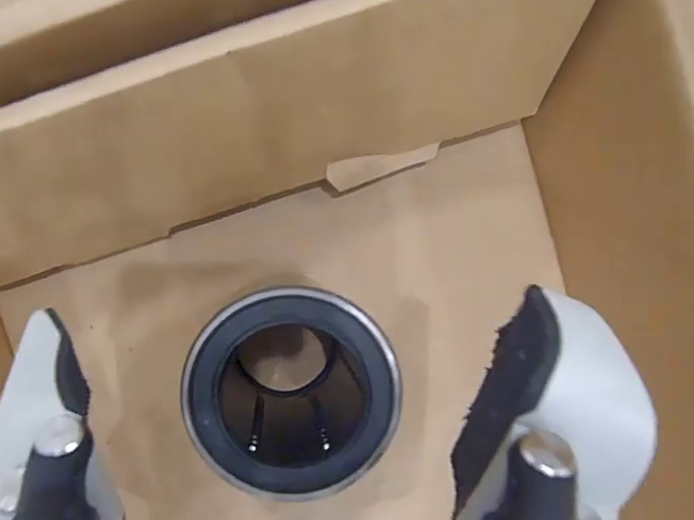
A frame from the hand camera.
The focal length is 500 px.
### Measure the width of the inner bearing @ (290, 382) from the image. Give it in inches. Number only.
1.9

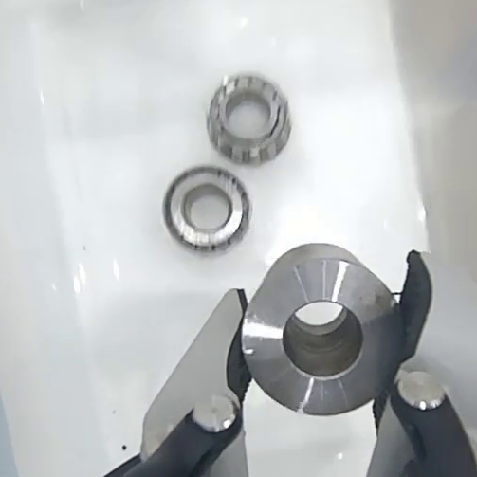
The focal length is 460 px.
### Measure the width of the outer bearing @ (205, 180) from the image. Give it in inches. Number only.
1.5

